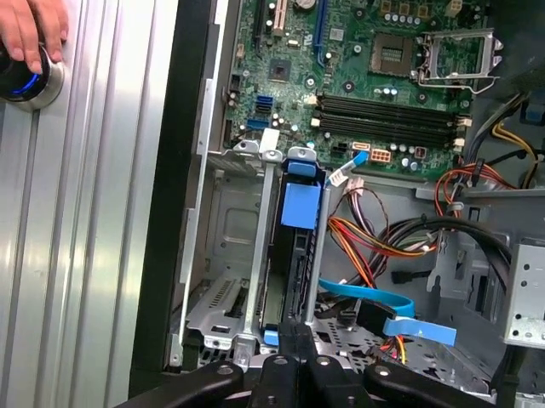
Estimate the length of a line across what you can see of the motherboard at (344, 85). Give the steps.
Physical size ~ 24.9 cm
Edge pixels: (229, 81), (480, 91)
Apparent size = sqrt((480 - 229)**2 + (91 - 81)**2) = 251 px
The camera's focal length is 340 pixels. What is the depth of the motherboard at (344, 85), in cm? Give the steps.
Depth = focal length * physical size / apparent size = 340 * 24.9 / 251 = 33.7 cm
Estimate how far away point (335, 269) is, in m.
0.36
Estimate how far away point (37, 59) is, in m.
0.34
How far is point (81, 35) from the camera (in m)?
0.37
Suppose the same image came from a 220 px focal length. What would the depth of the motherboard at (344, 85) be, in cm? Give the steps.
Depth = focal length * physical size / apparent size = 220 * 24.9 / 251 = 21.8 cm
